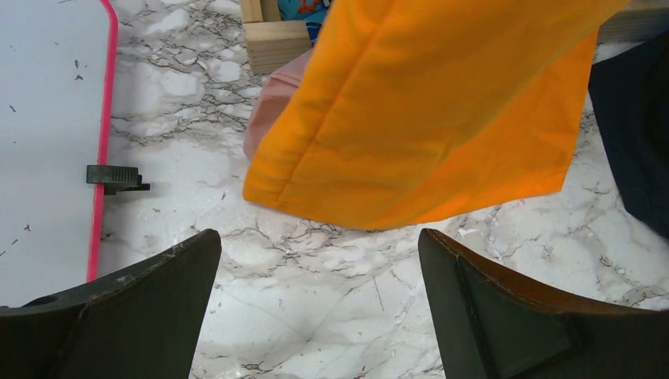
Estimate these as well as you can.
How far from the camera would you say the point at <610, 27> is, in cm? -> 34.9
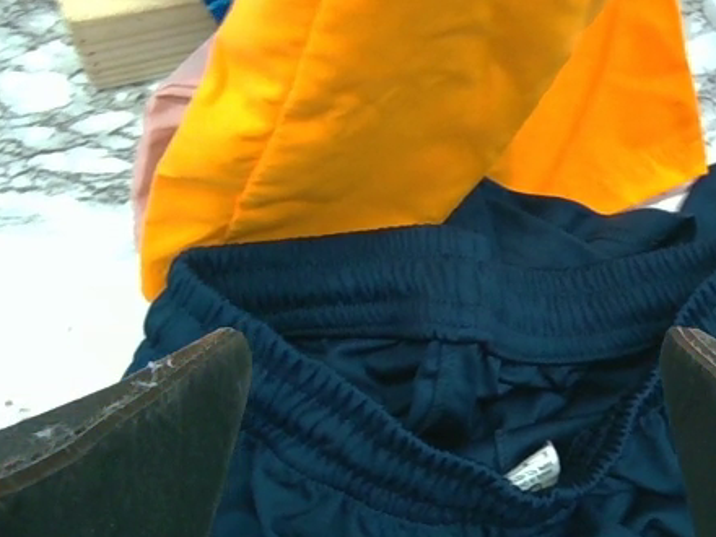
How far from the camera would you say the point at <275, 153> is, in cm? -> 23.6
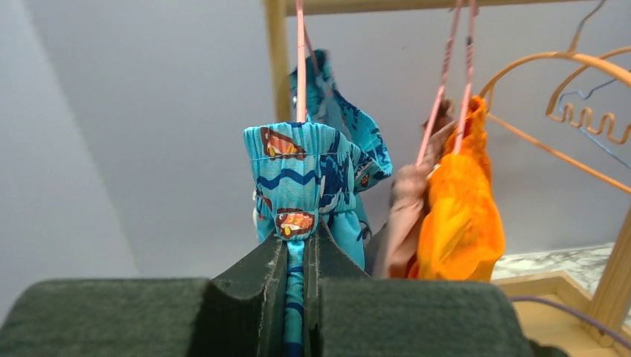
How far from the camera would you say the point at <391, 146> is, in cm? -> 63.0
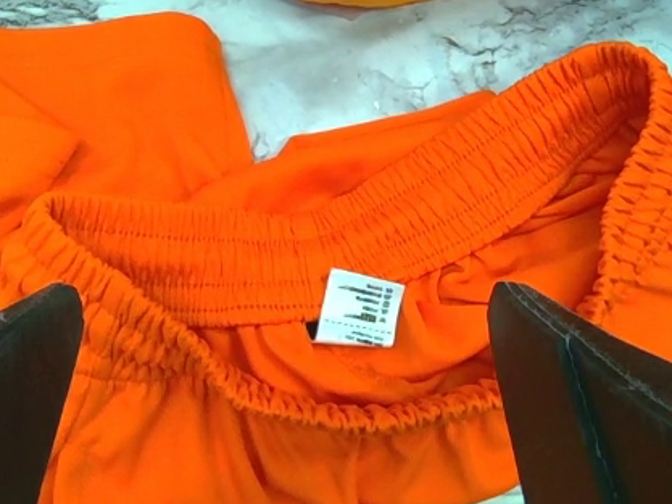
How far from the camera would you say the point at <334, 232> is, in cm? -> 29.2
